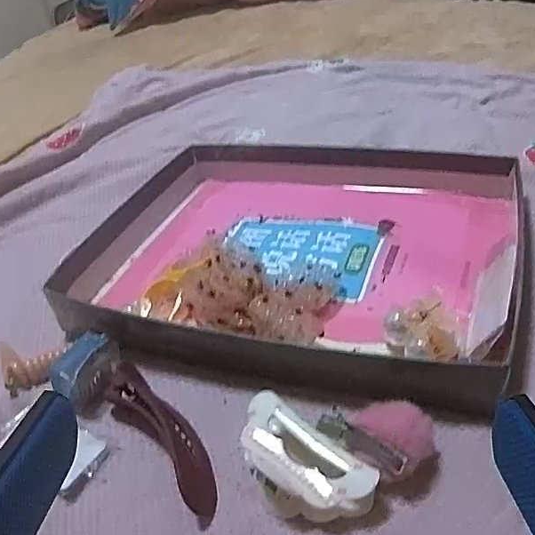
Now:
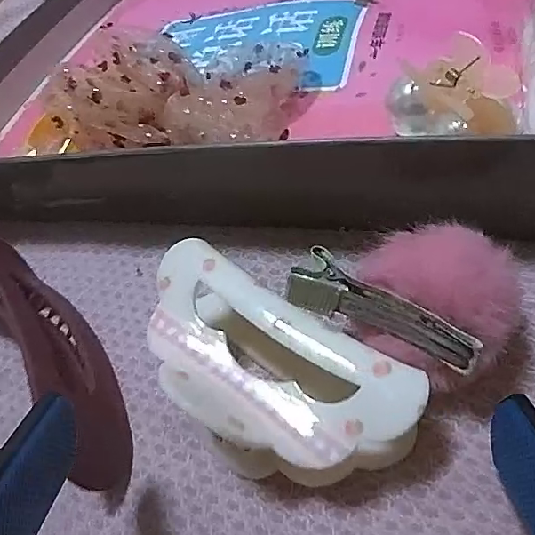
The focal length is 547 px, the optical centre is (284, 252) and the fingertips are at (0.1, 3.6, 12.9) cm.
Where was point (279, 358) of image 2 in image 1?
[309, 455]
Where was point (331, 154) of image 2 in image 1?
[345, 356]
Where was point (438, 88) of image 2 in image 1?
[412, 321]
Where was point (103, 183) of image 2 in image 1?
[209, 346]
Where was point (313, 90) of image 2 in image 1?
[341, 300]
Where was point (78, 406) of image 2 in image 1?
[186, 471]
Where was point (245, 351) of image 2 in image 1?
[291, 451]
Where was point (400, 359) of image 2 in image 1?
[367, 463]
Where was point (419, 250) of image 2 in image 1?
[384, 412]
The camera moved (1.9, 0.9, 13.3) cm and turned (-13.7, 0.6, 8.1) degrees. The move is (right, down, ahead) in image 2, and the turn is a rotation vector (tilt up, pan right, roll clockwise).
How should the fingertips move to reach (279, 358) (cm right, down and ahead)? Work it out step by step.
In image 1: (309, 455)
Lens distortion: too large to triangulate
Depth by eye ≈ 12.0 cm
Right of the camera = (x - centre x) * depth / focal length = (279 - 284) * 12.0 / 547 = -0.1 cm
Down from the camera = (y - centre y) * depth / focal length = (358 - 252) * 12.0 / 547 = 2.3 cm
From the fingertips = (right, down, depth) - fingertips = (-0.1, 2.3, 12.0) - (0.1, 3.6, 12.9) = (-0.2, -1.3, -0.9) cm
If I closed now, would that point be between the fingertips? maybe
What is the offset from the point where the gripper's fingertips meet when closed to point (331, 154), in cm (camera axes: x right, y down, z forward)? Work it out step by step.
In image 1: (345, 356)
Lens distortion: too large to triangulate
Depth by eye ≈ 14.3 cm
Right of the camera = (x - centre x) * depth / focal length = (331 - 284) * 14.3 / 547 = 1.2 cm
Down from the camera = (y - centre y) * depth / focal length = (154 - 252) * 14.3 / 547 = -2.6 cm
From the fingertips = (right, down, depth) - fingertips = (1.2, -2.6, 14.3) - (0.1, 3.6, 12.9) = (1.1, -6.2, 1.4) cm
If I closed now, would that point be between the fingertips? no
